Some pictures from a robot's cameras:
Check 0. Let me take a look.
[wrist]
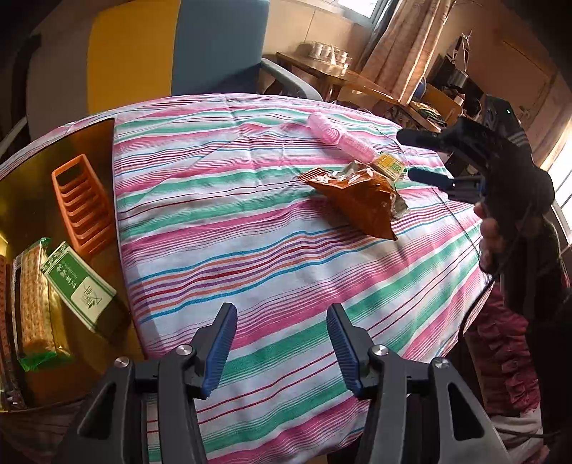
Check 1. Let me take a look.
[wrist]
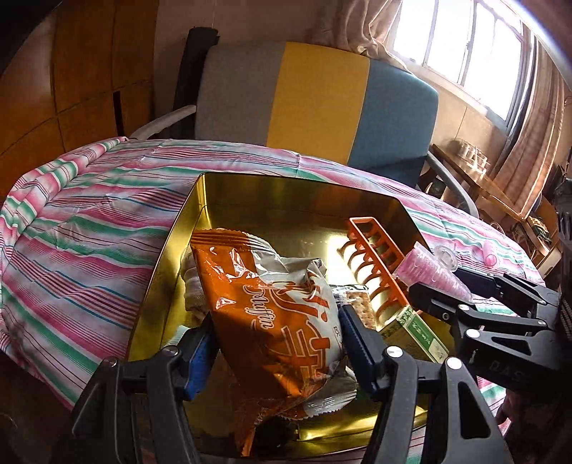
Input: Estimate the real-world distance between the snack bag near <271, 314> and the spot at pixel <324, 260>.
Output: 15.9 cm.
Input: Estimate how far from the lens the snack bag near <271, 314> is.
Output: 9.1 cm.
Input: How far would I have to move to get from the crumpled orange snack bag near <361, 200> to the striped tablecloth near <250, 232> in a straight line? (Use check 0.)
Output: 10.9 cm.
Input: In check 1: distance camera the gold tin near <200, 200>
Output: 25.5 cm.
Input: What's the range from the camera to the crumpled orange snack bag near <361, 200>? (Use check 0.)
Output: 19.8 cm.
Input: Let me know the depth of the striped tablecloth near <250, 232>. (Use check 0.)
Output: 18.9 cm.
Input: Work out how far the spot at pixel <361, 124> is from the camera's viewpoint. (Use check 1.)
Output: 77.4 cm.
